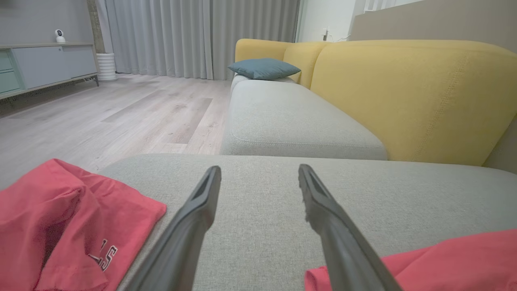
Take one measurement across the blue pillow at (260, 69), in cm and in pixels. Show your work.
Actual size ≈ 62.3 cm
Opposite edges: (230, 69), (299, 69)
Apparent size = 299 - 230 = 69 px
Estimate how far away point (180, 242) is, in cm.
6.4
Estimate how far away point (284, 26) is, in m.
3.267
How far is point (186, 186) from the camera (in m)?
0.328
